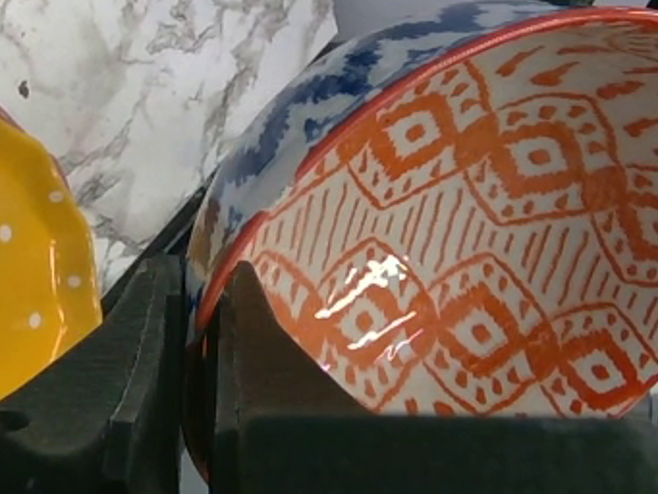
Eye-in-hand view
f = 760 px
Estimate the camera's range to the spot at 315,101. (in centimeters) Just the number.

11

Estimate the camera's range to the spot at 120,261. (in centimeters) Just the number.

48

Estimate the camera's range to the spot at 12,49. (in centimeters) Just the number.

38

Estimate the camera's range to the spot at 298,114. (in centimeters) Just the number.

11

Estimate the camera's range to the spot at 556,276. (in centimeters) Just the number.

18

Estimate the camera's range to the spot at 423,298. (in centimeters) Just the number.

19

